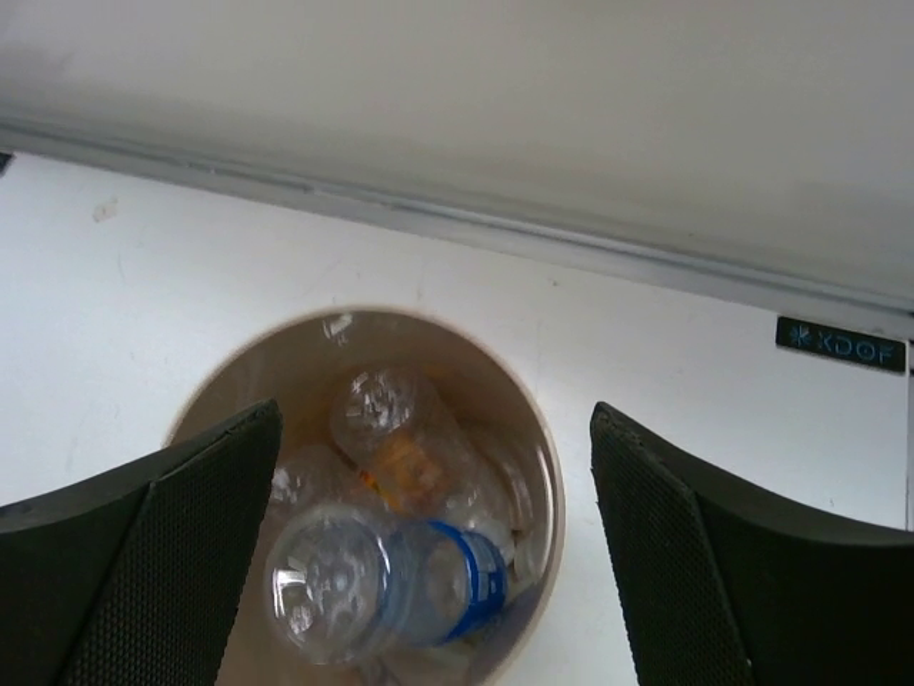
> From where this photo was taken, how far away is the orange bottle at (x=393, y=436)? Reply in plain English.
From the viewpoint of this photo, the orange bottle at (x=393, y=436) is 12.4in away.
> Before grasping the orange bottle at (x=393, y=436), should you move the gripper right?
no
